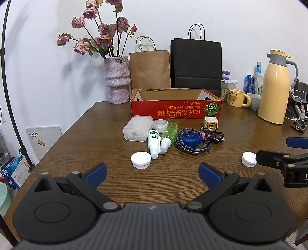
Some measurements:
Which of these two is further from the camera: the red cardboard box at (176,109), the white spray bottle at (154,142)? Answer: red cardboard box
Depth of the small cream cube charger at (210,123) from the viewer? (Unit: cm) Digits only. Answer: 40.6
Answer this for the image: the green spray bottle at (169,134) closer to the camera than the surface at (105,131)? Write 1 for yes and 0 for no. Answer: 1
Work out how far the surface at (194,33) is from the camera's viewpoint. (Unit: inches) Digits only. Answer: 26.0
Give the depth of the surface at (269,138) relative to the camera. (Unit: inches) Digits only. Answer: 14.0
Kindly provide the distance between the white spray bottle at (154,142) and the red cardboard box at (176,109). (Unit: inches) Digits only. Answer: 8.3
